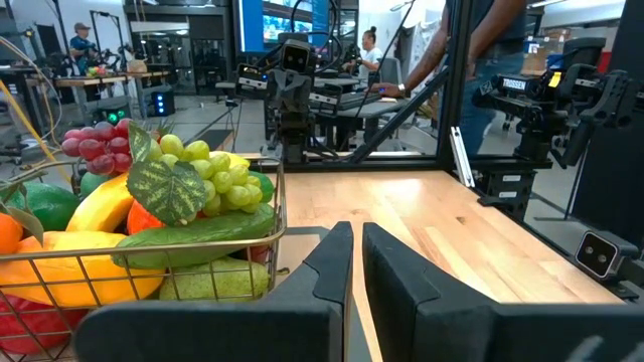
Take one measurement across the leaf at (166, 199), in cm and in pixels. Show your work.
Real size ≈ 4.8 cm
Edge pixels: (166, 165), (166, 223)
Size in the image = 223 - 165 = 58 px
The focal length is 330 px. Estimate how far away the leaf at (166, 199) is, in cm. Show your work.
Distance = focal length × real size / size in the image = 330 × 4.8 / 58 = 27.3 cm
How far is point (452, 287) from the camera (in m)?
0.06
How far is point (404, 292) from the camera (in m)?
0.06
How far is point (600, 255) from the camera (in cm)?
38.0
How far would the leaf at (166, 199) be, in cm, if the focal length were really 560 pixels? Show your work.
Distance = focal length × real size / size in the image = 560 × 4.8 / 58 = 46.3 cm
